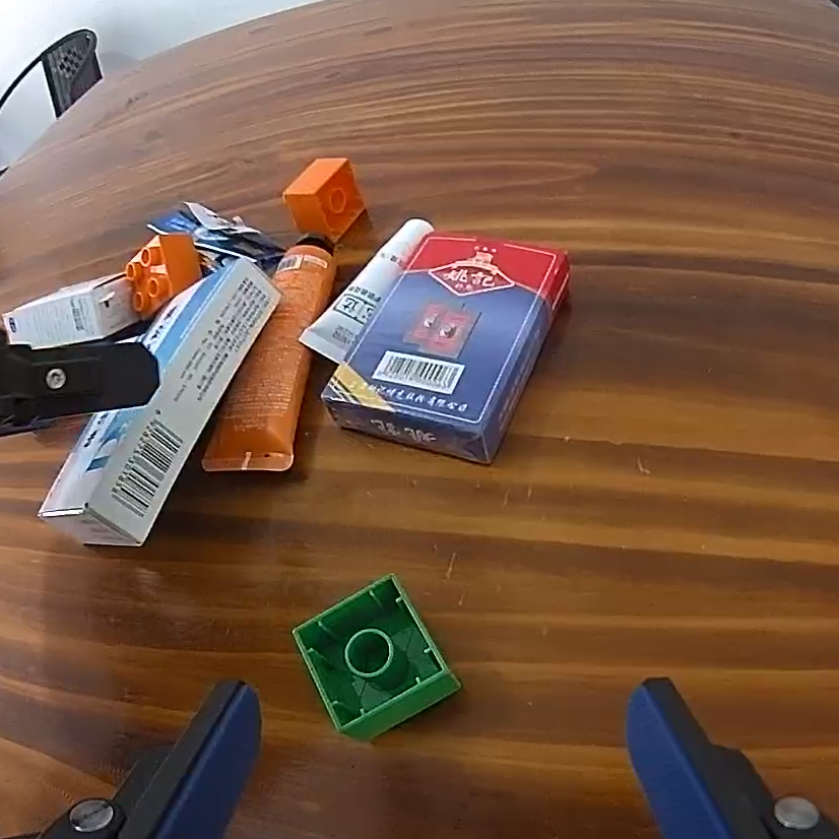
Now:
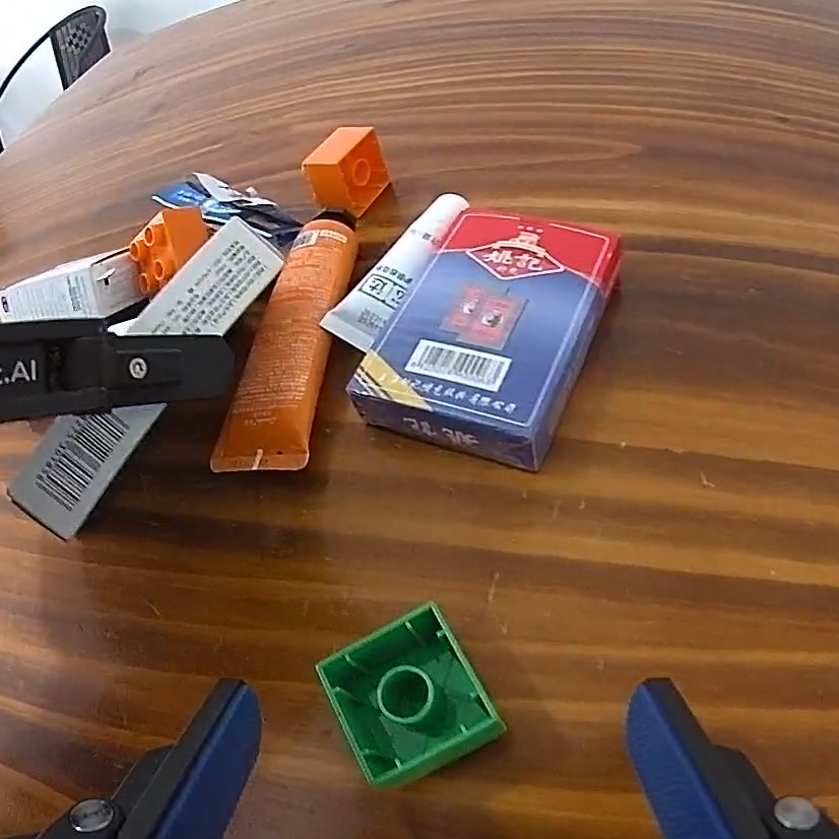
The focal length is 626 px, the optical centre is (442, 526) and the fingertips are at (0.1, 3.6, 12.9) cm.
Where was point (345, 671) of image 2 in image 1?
[318, 636]
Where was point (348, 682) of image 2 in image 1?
[322, 646]
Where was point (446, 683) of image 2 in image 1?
[407, 645]
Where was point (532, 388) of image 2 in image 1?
[482, 390]
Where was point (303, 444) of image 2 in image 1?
[288, 447]
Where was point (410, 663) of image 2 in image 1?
[373, 626]
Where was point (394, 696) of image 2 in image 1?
[360, 656]
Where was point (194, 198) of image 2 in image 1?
[185, 226]
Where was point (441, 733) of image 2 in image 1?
[402, 689]
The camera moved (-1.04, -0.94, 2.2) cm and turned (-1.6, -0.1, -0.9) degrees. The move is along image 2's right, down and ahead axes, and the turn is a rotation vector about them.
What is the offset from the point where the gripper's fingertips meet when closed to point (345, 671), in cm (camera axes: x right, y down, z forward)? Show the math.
In image 1: (318, 636)
Lens distortion: small
Corrected for the turn = (318, 636) rotated by (1.6, 0.1, 0.9) degrees = (318, 616)
Parallax in y = 616 - 671 = -55 px
Pixels from centre = 616 - 526 = 90 px
Depth = (focal length × move down - pixels from centre × move ahead) / parallax = (626 × (-0.94) - 90 × 2.2) / (-55) = (-588.44 - 198) / (-55) = -786.44 / (-55) = 14.3 cm
Right of the camera = (x - centre x) × depth / focal length = (345 - 442) × 14.3 / 626 = -2.2 cm
Down from the camera = (y - centre y) × depth / focal length = (671 - 526) × 14.3 / 626 = 3.3 cm
Offset = (right, down, depth) - fingertips = (-2.2, 3.3, 14.3) - (0.1, 3.6, 12.9) = (-2.3, -0.3, 1.4) cm
Between the fingers? maybe
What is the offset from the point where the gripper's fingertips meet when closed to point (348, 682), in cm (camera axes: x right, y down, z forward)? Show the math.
In image 1: (322, 646)
Lens distortion: small
Corrected for the turn = (322, 646) rotated by (1.6, 0.1, 0.9) degrees = (322, 626)
Parallax in y = 626 - 682 = -56 px
Pixels from centre = 626 - 526 = 100 px
Depth = (focal length × move down - pixels from centre × move ahead) / parallax = (626 × (-0.94) - 100 × 2.2) / (-56) = (-588.44 - 220) / (-56) = -808.44 / (-56) = 14.4 cm
Right of the camera = (x - centre x) × depth / focal length = (348 - 442) × 14.4 / 626 = -2.2 cm
Down from the camera = (y - centre y) × depth / focal length = (682 - 526) × 14.4 / 626 = 3.6 cm
Offset = (right, down, depth) - fingertips = (-2.2, 3.6, 14.4) - (0.1, 3.6, 12.9) = (-2.3, 0.0, 1.5) cm
Between the fingers? maybe
